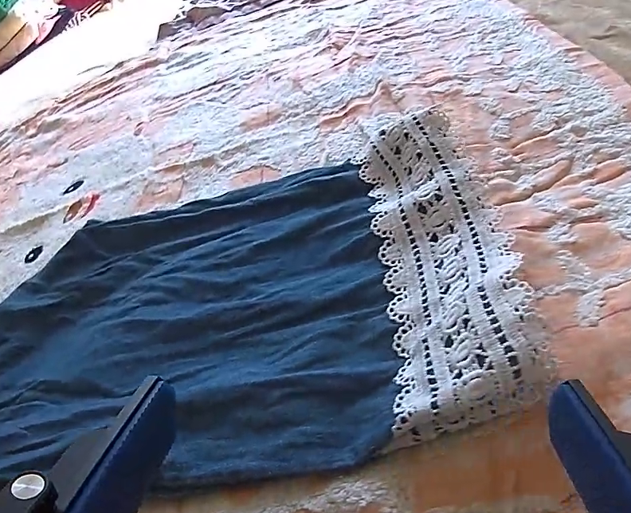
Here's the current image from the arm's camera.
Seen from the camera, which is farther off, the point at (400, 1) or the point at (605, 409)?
the point at (400, 1)
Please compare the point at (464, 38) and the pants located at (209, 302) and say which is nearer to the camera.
the pants located at (209, 302)
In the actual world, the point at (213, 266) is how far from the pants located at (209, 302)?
1.0 inches
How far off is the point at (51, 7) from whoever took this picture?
75.7 inches
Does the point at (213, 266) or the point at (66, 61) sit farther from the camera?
the point at (66, 61)
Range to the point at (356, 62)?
18.9 inches
